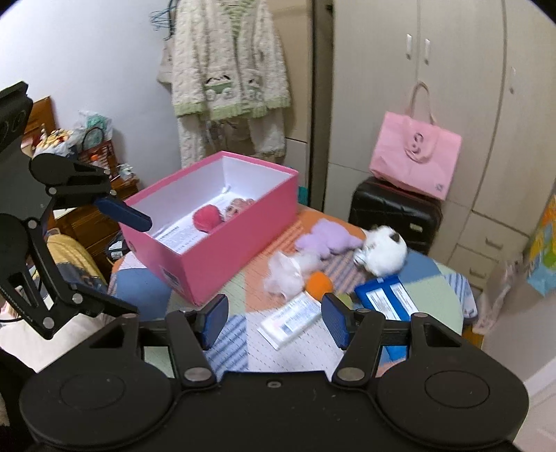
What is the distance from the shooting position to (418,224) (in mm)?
825

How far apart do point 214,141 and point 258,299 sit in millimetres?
1435

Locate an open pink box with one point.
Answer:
[222,250]

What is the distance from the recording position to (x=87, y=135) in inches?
39.09

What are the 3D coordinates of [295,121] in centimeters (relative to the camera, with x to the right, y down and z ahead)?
(11.7, -63.0, 126.0)

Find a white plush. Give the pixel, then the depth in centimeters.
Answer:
(386, 254), 37.9 centimeters

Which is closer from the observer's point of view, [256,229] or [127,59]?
[256,229]

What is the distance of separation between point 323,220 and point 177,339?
447 millimetres

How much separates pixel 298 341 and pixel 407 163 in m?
0.789

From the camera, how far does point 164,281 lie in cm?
39.4

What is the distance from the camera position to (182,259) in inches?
12.05

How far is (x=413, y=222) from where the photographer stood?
2.733ft

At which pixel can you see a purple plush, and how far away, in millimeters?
[327,240], 446 millimeters

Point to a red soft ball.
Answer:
(207, 217)

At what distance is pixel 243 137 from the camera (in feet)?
4.788

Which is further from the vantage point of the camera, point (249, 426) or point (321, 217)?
point (321, 217)

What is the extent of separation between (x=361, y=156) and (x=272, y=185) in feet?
2.288

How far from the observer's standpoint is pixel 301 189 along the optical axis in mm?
1268

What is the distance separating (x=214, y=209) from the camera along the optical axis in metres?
0.506

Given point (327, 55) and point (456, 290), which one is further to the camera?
point (327, 55)

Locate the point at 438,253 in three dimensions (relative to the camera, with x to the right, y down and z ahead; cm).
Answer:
(78.8, 5.7, 106.0)
